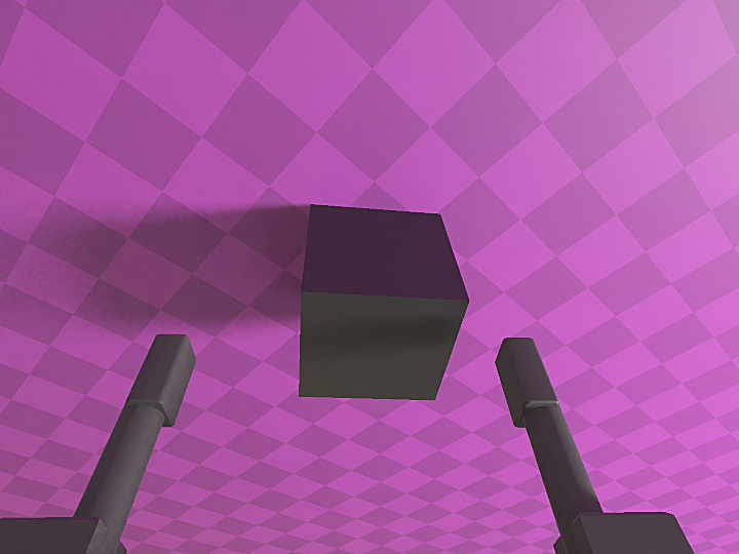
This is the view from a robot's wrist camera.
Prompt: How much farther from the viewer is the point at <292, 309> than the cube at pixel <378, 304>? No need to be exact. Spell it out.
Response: Seven centimetres.

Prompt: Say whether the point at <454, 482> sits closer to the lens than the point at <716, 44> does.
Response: No.

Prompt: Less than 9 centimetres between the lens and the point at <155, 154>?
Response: No.

